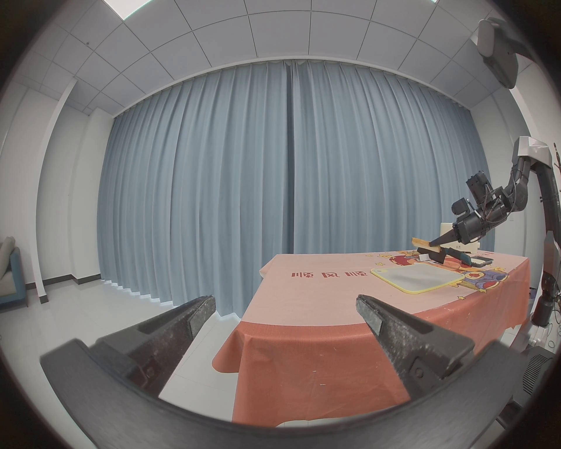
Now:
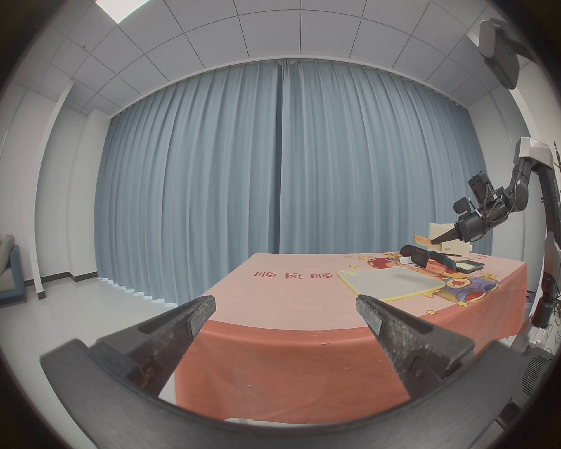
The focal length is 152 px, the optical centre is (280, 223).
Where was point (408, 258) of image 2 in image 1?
[426, 255]
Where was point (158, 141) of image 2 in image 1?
[165, 141]
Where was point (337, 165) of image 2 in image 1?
[349, 166]
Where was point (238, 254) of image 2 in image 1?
[251, 255]
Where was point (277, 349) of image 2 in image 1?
[355, 342]
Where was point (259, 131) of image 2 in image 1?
[270, 131]
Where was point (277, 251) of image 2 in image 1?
[292, 251]
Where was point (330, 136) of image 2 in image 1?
[341, 138]
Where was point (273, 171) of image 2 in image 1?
[286, 171]
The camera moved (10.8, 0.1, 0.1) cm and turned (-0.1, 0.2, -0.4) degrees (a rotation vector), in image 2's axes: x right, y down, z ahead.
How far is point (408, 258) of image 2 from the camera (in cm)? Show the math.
In image 1: (426, 255)
Lens distortion: too large to triangulate
Depth by eye ≈ 47.6 cm
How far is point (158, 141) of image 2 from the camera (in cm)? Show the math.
In image 1: (165, 141)
Lens distortion: too large to triangulate
Depth by eye ≈ 137.2 cm
